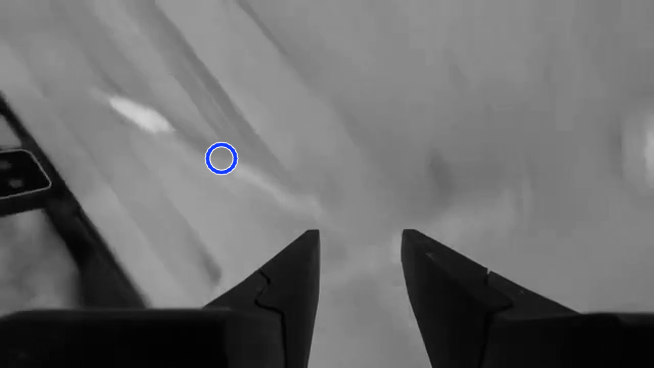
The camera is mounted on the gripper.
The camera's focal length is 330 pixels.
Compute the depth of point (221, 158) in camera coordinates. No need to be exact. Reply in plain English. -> It's 0.22 metres away.
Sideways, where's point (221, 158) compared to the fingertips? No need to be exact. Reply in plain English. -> For point (221, 158): 0.08 metres left.
